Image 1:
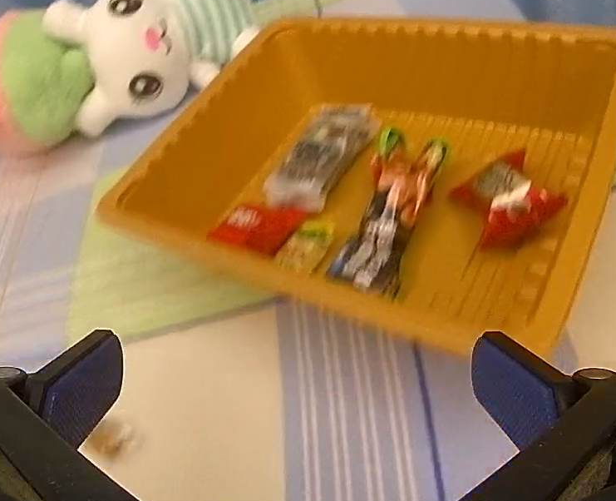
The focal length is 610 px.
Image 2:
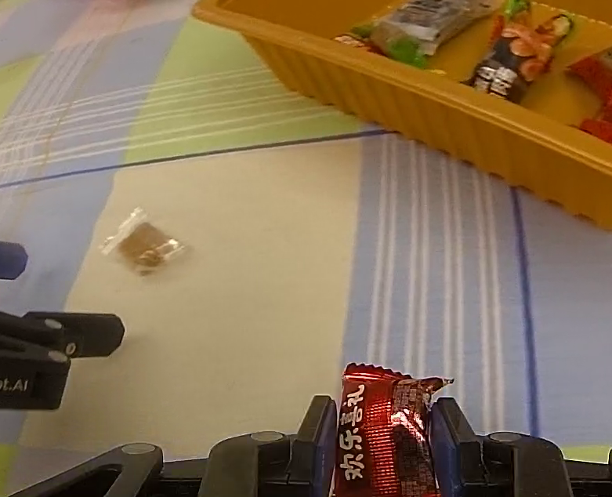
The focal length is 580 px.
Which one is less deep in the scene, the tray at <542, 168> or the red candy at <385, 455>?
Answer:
the red candy
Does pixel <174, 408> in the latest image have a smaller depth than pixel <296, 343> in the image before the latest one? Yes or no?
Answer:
yes
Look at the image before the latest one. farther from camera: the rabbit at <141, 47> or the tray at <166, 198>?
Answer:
the rabbit
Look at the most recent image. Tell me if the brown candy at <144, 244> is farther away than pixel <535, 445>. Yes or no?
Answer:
yes
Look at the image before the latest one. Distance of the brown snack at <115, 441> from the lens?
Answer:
about 32.7 centimeters
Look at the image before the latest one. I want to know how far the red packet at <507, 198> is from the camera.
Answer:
about 30.9 centimeters
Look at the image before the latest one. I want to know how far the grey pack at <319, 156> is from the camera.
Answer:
about 39.5 centimeters
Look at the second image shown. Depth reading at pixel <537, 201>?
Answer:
about 25.2 centimeters
